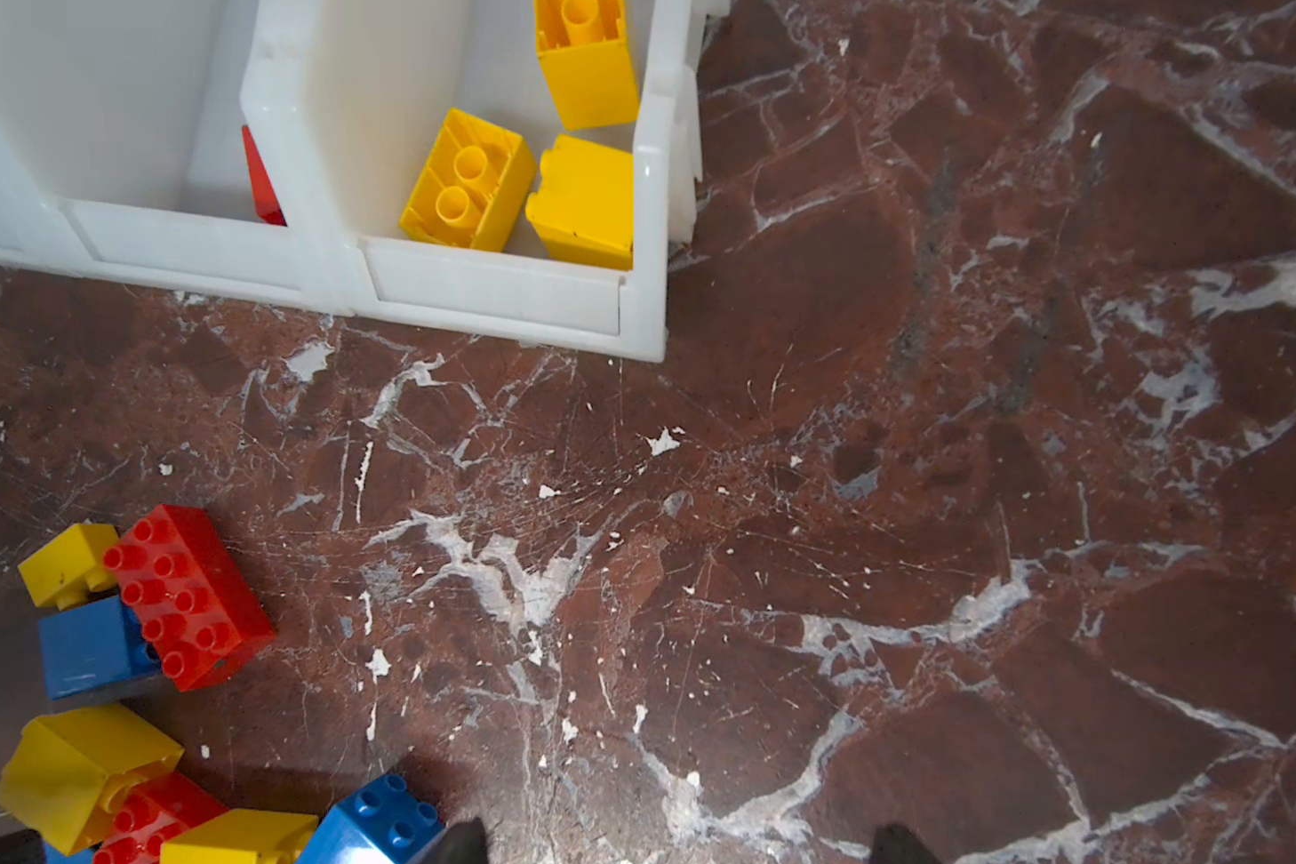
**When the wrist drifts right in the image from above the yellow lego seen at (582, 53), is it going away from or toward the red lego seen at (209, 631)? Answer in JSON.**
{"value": "away from"}

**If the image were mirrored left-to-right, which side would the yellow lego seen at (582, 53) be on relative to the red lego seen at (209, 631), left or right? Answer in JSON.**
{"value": "left"}

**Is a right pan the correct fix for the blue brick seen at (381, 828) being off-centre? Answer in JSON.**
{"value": "no"}

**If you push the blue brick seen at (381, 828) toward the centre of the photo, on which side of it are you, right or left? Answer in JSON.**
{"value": "left"}

